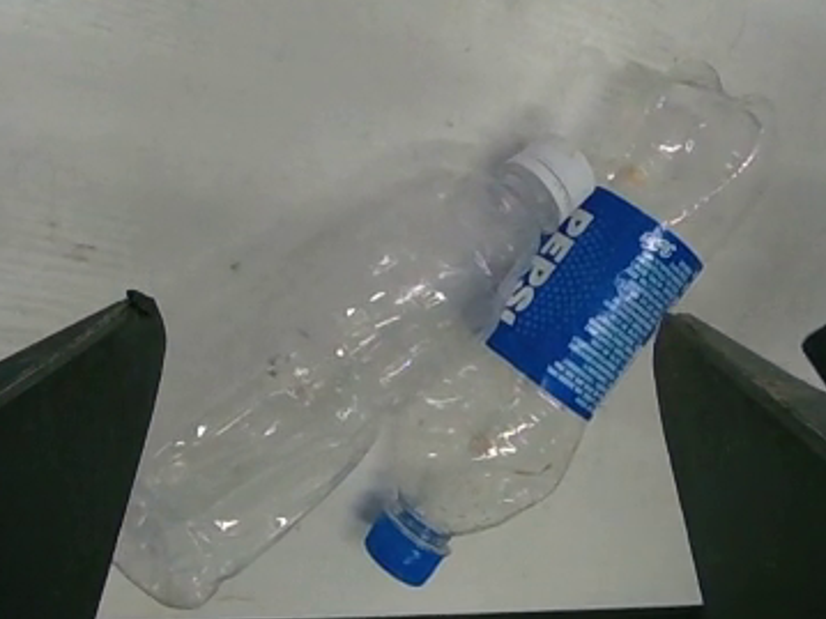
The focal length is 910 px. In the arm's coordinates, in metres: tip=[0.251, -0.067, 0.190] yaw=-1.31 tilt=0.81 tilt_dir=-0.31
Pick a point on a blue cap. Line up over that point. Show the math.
Blue cap: pixel (396, 548)
Going straight down, the gripper lands at: (162, 165)
Error right in the image ≈ 0.073 m
Error up in the image ≈ -0.150 m
Image right, in the arm's axes = (cos(yaw), sin(yaw)) = (cos(-1.31), sin(-1.31)) = (0.258, -0.966)
Image up, in the arm's axes = (-sin(yaw), cos(yaw)) = (0.966, 0.258)
Move = error right × image right + error up × image up = 0.073 × (0.258, -0.966) + (-0.150) × (0.966, 0.258) = (-0.126, -0.109) m
Goal = tip + move = (0.251, -0.067) + (-0.126, -0.109) = (0.125, -0.176) m
Length of the move = √((-0.126)² + (-0.109)²) = 0.167 m
Lined up to begin with (within 0.02 m)? 0.167 ≥ 0.02, so no
